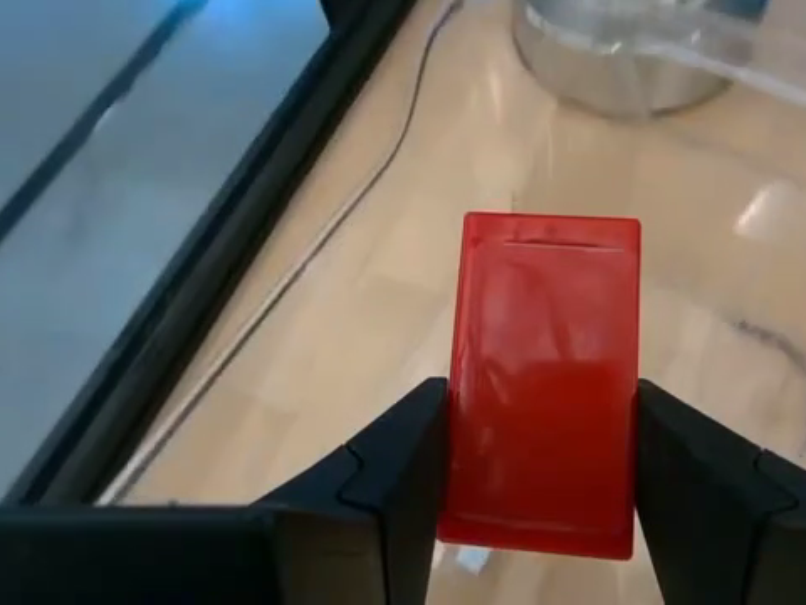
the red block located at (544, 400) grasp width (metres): 0.03
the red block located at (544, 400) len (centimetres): 6
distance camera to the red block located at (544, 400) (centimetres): 10
